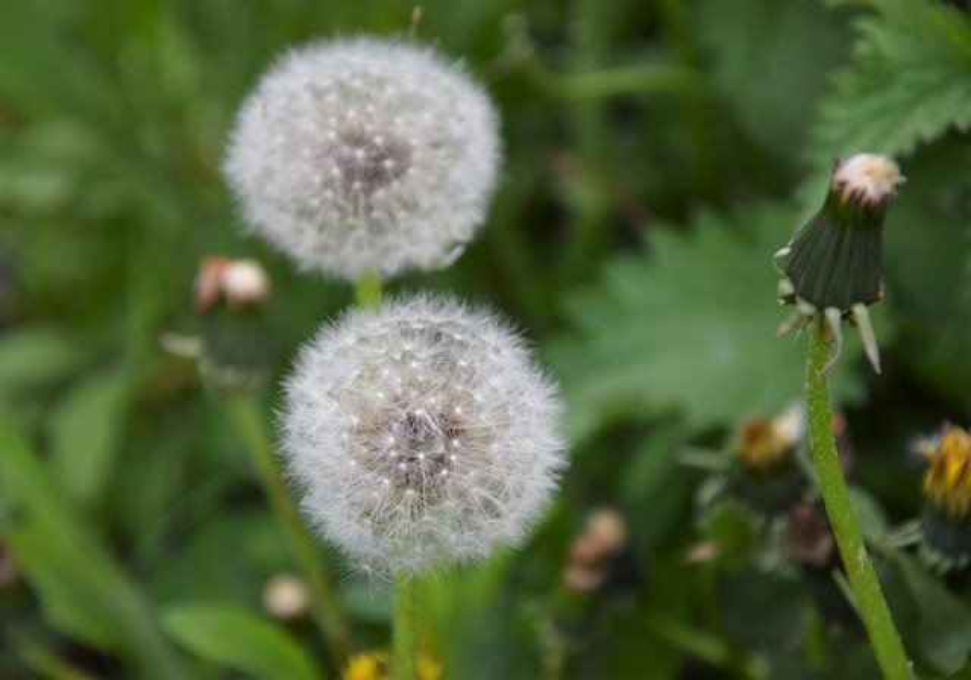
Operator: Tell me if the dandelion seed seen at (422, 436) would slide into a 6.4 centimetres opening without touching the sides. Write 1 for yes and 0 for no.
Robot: 1
